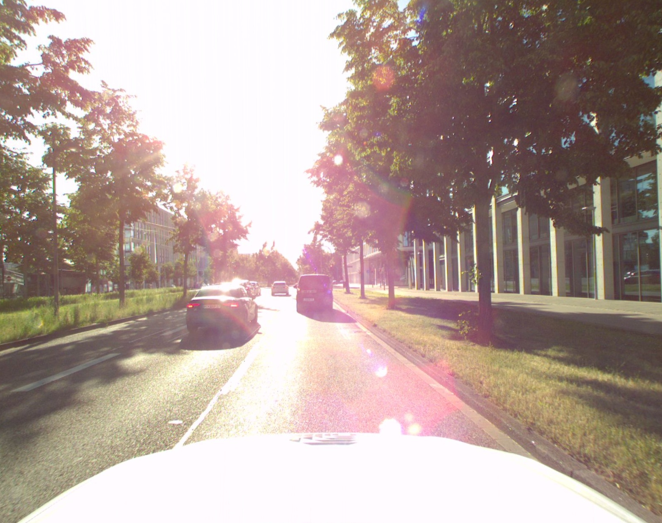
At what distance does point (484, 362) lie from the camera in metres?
6.43

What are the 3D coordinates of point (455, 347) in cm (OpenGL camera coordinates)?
(234, -163, -784)

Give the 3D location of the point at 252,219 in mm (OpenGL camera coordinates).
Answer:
(-7471, 3812, -38794)

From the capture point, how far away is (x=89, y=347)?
9157mm

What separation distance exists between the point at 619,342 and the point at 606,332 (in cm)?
142

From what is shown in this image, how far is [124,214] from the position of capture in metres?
17.9

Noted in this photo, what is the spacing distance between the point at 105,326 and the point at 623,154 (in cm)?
1490

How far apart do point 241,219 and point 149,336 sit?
29.1m

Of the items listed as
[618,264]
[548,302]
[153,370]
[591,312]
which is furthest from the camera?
[618,264]

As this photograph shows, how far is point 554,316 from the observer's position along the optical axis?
503 inches

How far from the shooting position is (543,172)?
9.94m

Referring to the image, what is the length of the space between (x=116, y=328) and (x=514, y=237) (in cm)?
3012

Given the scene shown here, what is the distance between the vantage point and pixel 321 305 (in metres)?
19.7

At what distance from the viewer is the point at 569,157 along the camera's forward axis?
8.39 meters

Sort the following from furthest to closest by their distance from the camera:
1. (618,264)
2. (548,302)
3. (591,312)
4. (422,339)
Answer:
(618,264) → (548,302) → (591,312) → (422,339)

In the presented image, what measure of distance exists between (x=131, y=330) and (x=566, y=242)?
2339cm

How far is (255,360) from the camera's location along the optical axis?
740 centimetres

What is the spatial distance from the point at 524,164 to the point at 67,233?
3792cm

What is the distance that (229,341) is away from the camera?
9.63 m

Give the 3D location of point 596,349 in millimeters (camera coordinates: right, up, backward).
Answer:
(4841, -1606, -7630)

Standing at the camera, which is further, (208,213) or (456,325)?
(208,213)

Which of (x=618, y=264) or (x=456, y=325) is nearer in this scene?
(x=456, y=325)

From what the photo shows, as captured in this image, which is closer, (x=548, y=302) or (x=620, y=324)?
(x=620, y=324)
